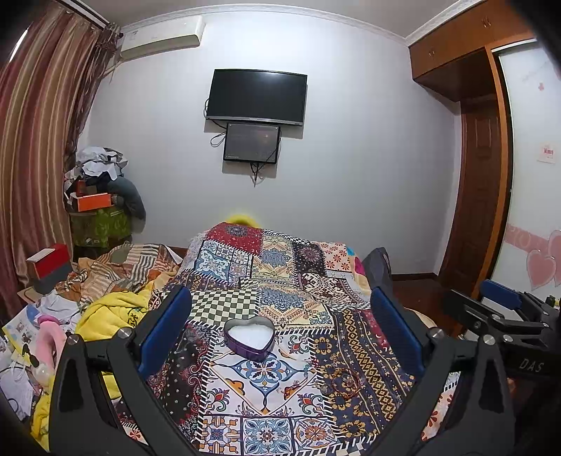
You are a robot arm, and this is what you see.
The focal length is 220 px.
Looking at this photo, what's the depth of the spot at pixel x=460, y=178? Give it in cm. Its depth is about 160.2 cm.
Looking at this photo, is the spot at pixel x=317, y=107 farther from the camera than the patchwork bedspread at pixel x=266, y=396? Yes.
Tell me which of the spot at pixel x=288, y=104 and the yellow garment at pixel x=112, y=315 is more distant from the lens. The spot at pixel x=288, y=104 is further.
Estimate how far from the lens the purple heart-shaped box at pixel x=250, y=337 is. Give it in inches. 14.6 in from the camera.
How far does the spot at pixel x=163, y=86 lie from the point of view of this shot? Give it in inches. Roughly 52.9 in from the viewpoint.
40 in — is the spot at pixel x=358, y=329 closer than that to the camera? Yes.
